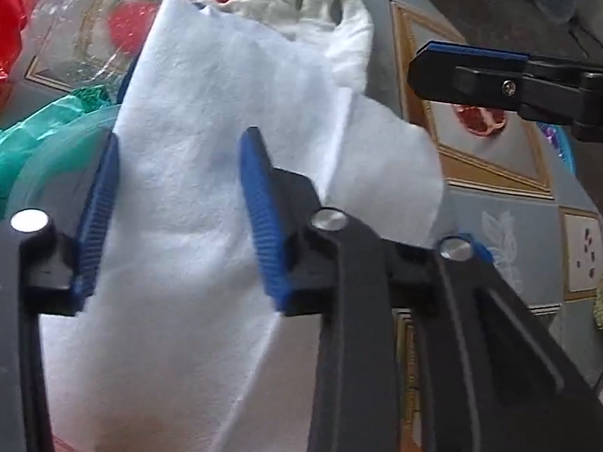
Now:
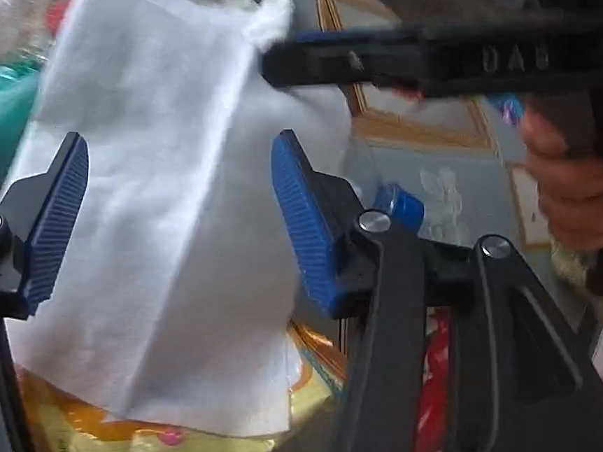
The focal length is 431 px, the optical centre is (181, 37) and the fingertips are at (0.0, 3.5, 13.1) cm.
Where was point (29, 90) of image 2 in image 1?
[99, 126]
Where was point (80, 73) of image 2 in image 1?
[157, 108]
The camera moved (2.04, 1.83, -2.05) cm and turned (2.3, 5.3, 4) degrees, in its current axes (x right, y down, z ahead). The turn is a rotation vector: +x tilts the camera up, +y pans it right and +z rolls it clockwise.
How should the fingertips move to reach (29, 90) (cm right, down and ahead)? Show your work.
Match in image 1: (99, 126)
Lens distortion: small
With the camera's turn undone = (99, 126) rotated by (-2.3, -5.3, -4) degrees = (63, 153)
Disparity in y = 153 - 90 = 63 px
Pixels from centre = 153 - 37 = 116 px
Depth = (focal length * move down - pixels from centre * move ahead) / disparity = (431 * 1.83 - 116 * (-2.05)) / 63 = (788.73 - (-237.8)) / 63 = 1026.53 / 63 = 16.3 cm
Right of the camera ~ -6.0 cm
Down from the camera ~ 2.1 cm
Offset = (right, down, depth) - fingertips = (-6.0, 2.1, 16.3) - (0.0, 3.5, 13.1) = (-6.0, -1.4, 3.2) cm
Between the fingers? no
